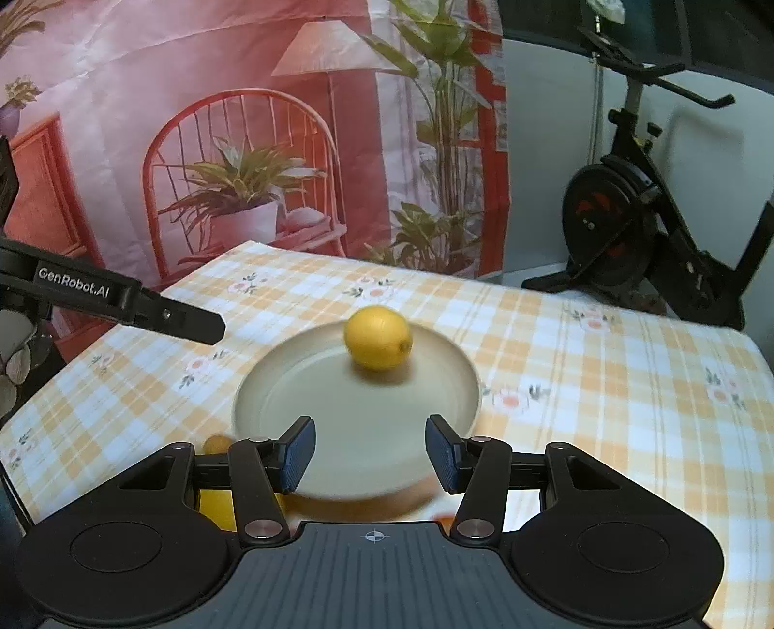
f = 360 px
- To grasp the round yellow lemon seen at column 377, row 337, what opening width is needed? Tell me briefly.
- About 2.3 inches.
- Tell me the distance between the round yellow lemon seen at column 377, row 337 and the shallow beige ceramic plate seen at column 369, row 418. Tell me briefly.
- 2.6 inches or so.
